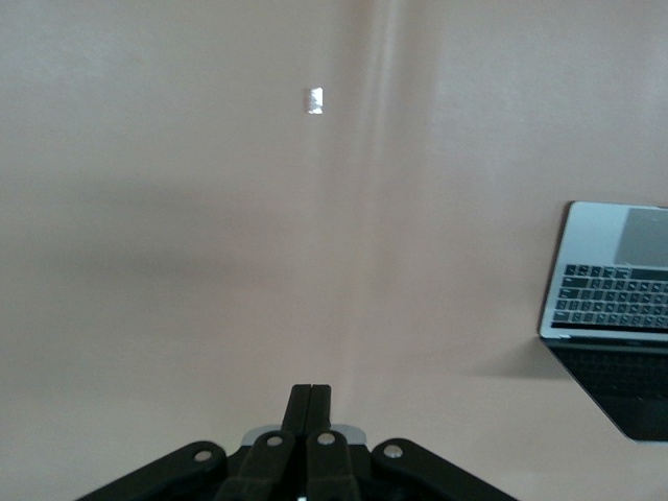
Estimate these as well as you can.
Q1. Is the camera more than 28 centimetres away from pixel column 405, row 302?
A1. yes

Q2. Locate a laptop and estimate the distance from the camera (centimetres). Write 'absent' for anything that's not in the picture.
A2. column 611, row 303, 59.8 centimetres

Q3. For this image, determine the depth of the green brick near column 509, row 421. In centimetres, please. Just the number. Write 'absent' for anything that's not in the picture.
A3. absent

